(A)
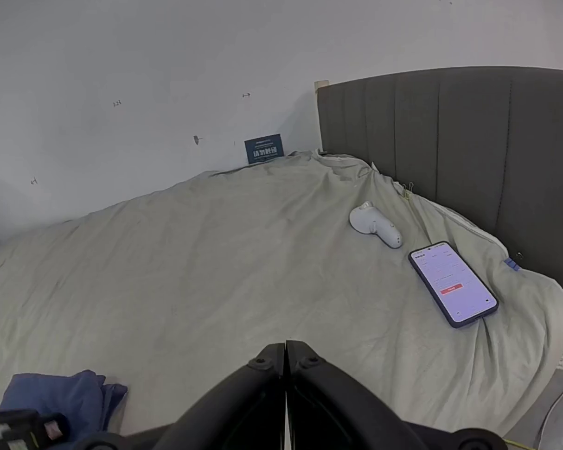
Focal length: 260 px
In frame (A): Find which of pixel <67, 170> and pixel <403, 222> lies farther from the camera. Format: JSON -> {"value": "pixel <67, 170>"}
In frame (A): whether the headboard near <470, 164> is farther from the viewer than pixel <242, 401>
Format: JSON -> {"value": true}
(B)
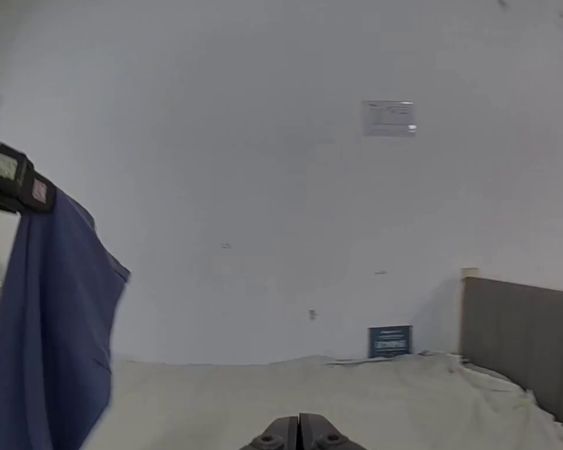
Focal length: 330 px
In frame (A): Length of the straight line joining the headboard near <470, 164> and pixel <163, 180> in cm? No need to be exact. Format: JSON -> {"value_cm": 122}
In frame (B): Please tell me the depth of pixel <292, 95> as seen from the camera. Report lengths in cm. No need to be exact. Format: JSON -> {"value_cm": 134}
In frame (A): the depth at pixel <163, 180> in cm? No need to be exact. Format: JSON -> {"value_cm": 119}
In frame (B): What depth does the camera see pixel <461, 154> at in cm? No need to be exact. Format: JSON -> {"value_cm": 124}
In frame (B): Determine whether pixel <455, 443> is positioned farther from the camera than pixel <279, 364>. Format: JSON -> {"value": false}
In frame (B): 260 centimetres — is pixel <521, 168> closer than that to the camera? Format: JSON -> {"value": true}
